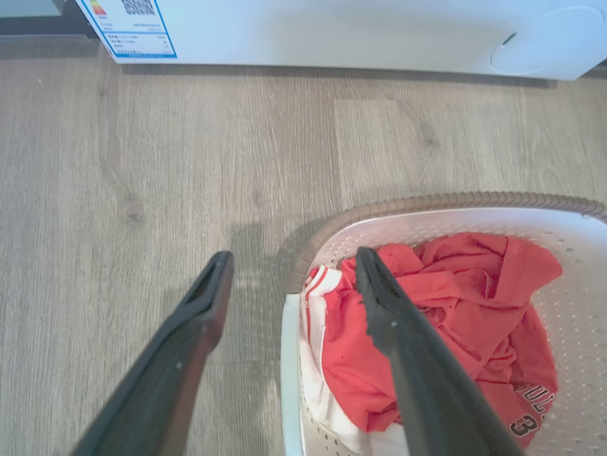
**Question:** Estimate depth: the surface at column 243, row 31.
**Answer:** 30.1 centimeters

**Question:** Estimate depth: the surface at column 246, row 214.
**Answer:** 35.6 centimeters

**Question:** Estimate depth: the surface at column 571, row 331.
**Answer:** 29.2 centimeters

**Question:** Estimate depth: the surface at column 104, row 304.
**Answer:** 32.4 centimeters

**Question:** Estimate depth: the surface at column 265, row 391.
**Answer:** 32.4 centimeters

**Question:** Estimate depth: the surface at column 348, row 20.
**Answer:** 29.3 centimeters

